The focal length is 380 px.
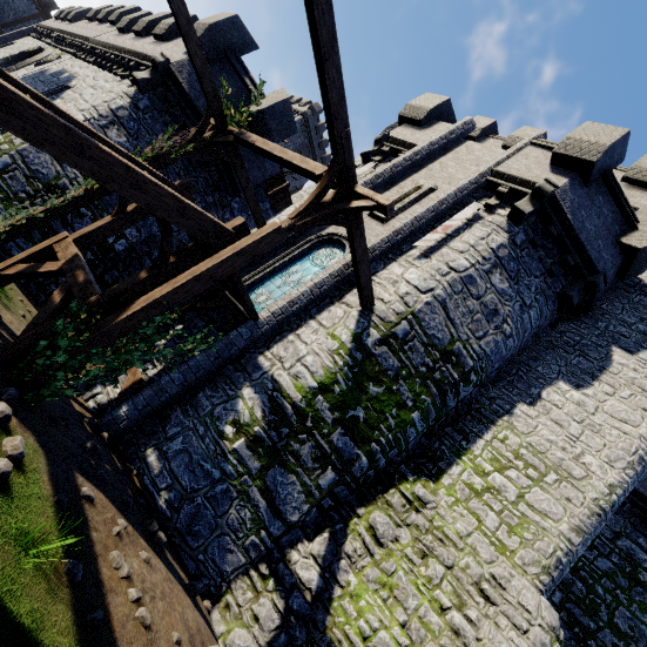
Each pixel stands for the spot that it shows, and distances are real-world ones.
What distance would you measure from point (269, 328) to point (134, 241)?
8.36 metres

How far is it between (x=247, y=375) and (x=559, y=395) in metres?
9.14

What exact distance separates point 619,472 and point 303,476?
26.6 ft

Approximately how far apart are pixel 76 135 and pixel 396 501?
9.79 metres

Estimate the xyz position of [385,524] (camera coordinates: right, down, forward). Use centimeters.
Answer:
(152, 490, 903)

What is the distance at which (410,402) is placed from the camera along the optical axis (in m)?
9.83

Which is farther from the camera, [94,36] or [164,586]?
[94,36]

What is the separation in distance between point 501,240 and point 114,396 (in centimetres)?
1169

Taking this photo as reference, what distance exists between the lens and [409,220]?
37.6 ft

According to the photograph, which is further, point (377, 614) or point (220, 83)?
point (220, 83)

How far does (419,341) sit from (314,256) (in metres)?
4.61

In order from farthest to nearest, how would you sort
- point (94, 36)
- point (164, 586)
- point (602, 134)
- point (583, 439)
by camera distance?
point (94, 36)
point (602, 134)
point (583, 439)
point (164, 586)

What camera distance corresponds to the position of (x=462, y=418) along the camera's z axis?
439 inches

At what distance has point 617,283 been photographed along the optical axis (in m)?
13.3

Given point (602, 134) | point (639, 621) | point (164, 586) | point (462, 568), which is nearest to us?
point (164, 586)

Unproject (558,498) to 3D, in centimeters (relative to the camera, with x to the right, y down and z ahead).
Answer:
(594, 442, 927)

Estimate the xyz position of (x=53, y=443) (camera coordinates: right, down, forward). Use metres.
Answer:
(-4.06, 1.81, 5.72)

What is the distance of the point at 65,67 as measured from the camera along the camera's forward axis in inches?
788

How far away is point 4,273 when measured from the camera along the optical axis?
8.55m

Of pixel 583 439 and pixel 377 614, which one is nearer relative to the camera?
pixel 377 614

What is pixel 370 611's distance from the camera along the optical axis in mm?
7822

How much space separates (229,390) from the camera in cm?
932

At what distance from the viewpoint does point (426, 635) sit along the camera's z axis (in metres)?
7.42
